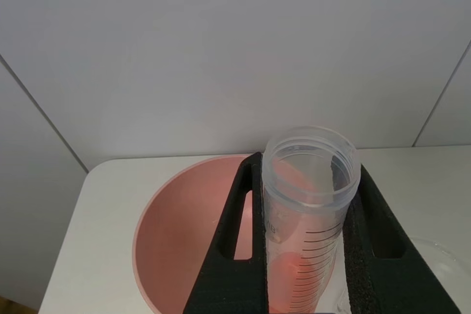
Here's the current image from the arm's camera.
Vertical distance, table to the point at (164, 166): 0.0 cm
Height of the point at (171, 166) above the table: 0.0 cm
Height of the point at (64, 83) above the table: 11.1 cm
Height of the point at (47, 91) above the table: 10.4 cm
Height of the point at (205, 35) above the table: 15.2 cm
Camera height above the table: 29.5 cm
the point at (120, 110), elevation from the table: 7.7 cm
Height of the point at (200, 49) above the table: 13.9 cm
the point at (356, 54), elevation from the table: 13.0 cm
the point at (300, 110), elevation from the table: 6.5 cm
